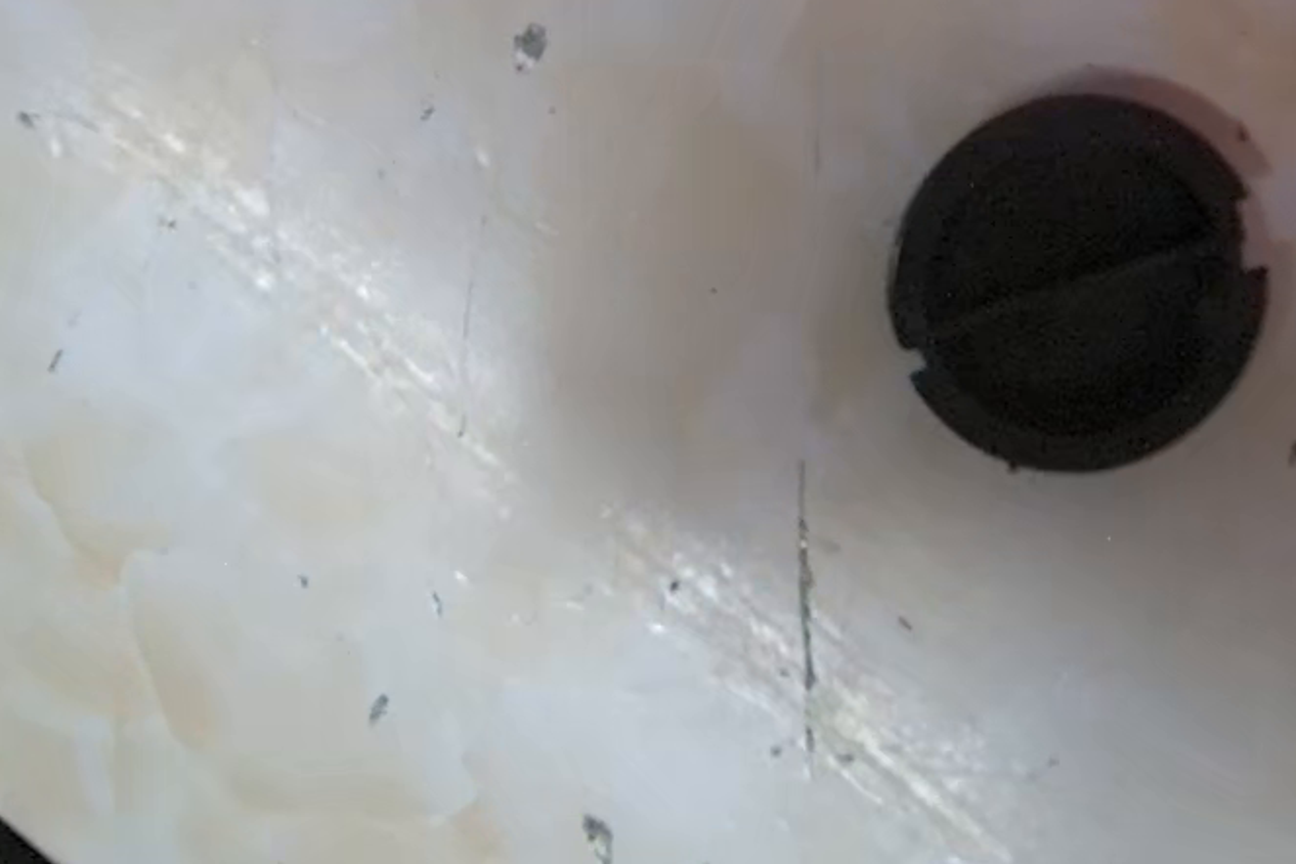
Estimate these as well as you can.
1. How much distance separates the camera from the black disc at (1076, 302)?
0.131 m
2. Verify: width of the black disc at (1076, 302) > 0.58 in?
yes
